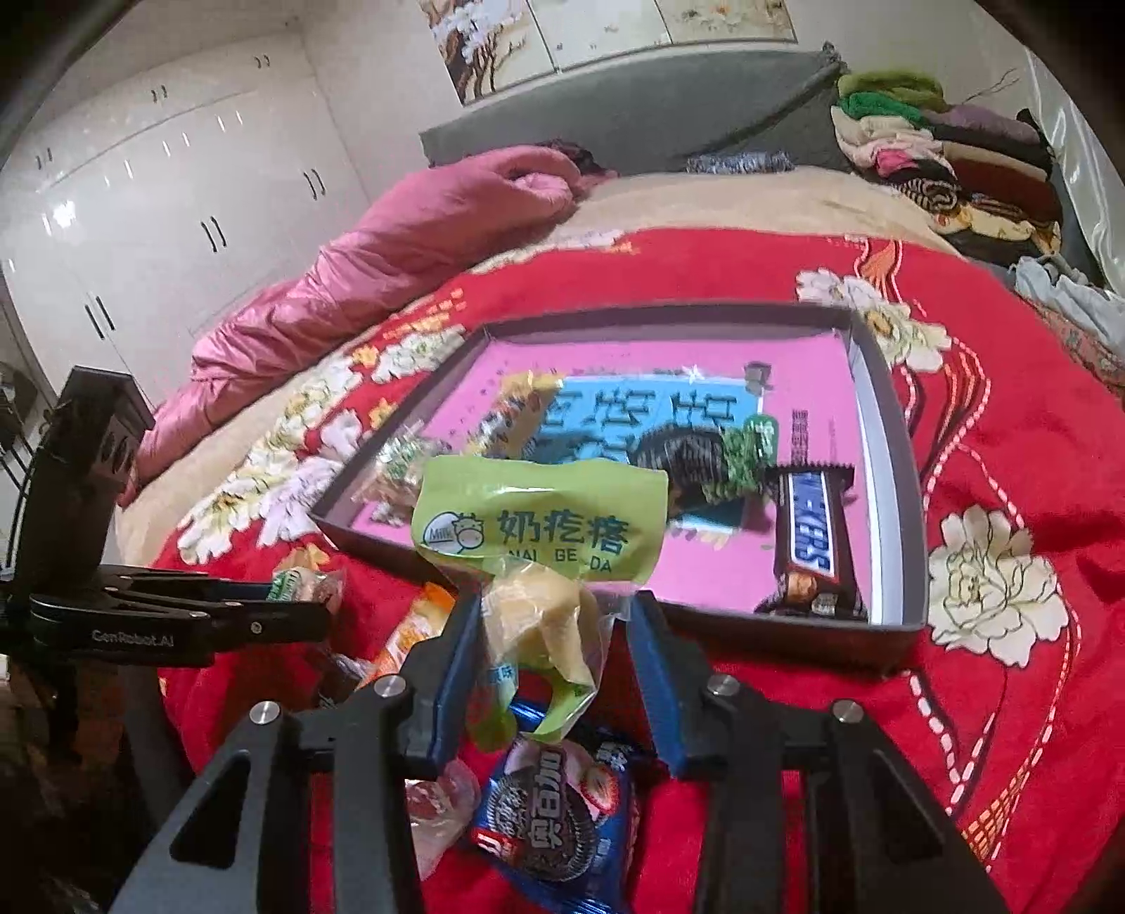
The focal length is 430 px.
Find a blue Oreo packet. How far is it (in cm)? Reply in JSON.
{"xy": [556, 795], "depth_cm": 11.0}
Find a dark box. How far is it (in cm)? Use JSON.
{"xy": [908, 493], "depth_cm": 13.0}
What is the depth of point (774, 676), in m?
0.121
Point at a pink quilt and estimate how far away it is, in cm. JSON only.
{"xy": [366, 268], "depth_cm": 66.4}
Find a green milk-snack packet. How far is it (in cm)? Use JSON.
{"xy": [542, 528], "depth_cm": 11.5}
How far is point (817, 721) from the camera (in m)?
0.065
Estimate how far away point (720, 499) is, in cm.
17.1
